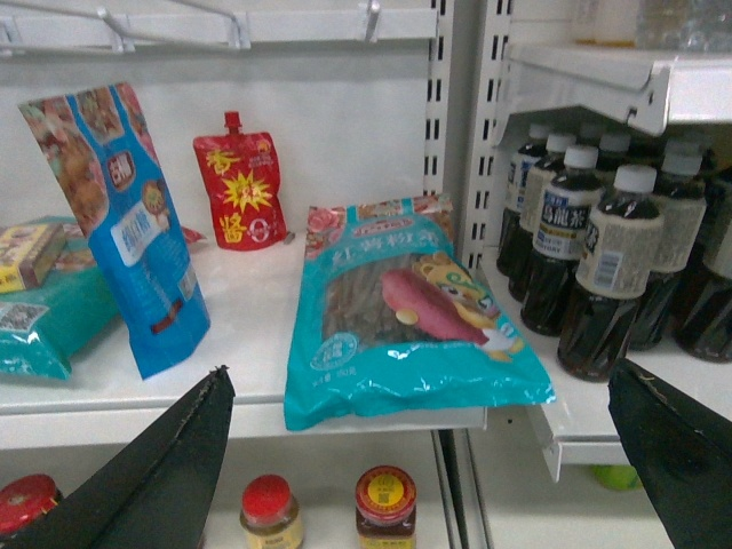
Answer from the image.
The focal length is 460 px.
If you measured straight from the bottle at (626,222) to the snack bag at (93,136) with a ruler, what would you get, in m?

0.423

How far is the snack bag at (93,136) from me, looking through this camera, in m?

0.332

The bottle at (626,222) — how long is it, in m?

0.210

